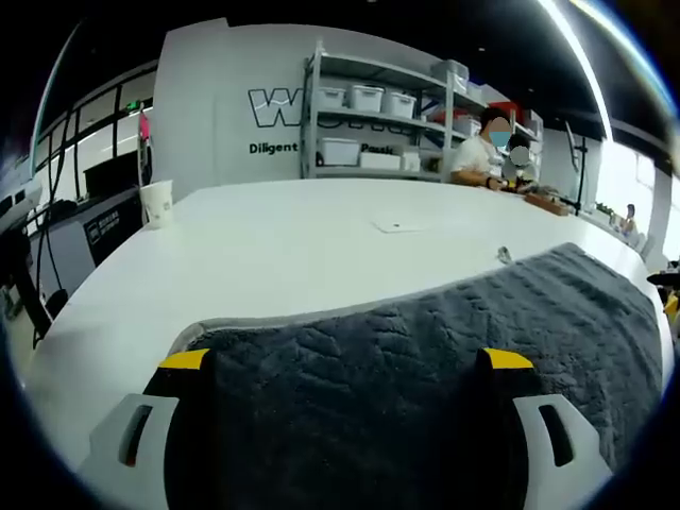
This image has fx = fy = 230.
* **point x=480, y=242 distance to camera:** 311 mm
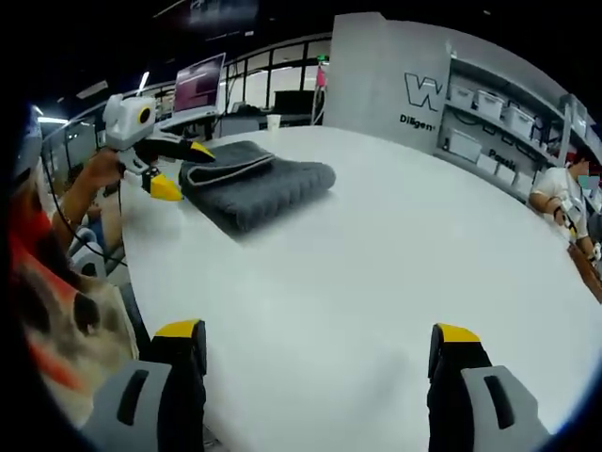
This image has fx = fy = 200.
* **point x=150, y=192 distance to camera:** 183 mm
